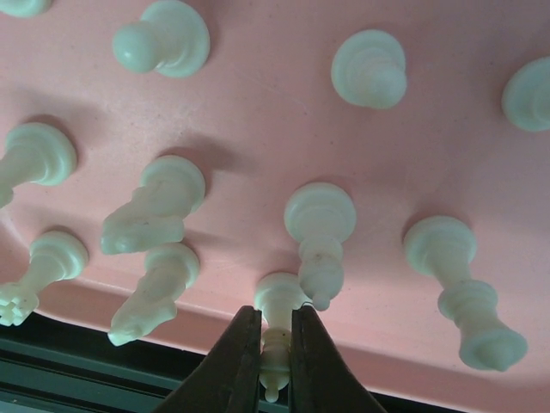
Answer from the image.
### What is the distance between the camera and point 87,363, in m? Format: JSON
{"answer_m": 0.155}

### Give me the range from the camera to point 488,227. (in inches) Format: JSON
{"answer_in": 3.7}

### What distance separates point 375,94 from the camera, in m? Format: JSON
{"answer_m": 0.058}

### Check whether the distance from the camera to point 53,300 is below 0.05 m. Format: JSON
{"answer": false}

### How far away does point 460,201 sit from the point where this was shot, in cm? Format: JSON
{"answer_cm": 9.1}

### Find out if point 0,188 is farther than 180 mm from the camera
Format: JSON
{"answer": false}

